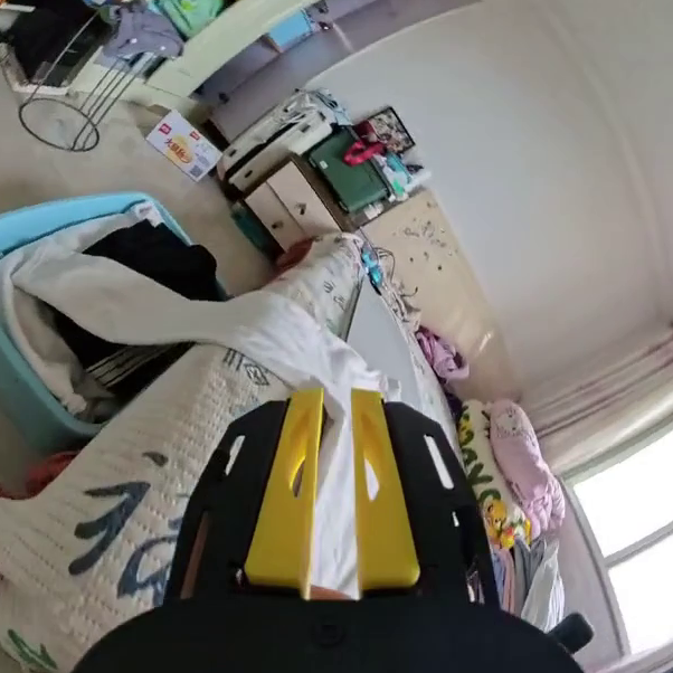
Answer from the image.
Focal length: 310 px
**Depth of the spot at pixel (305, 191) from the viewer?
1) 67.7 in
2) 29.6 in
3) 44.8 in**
1)

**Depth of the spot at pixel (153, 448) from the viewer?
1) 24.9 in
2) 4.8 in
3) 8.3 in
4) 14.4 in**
3)

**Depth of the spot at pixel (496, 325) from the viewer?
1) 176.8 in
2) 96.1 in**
2)

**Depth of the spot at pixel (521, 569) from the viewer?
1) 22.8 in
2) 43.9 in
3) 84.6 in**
1)

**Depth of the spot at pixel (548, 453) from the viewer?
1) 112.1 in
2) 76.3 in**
2)

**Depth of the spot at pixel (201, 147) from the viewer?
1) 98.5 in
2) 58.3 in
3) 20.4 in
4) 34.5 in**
2)

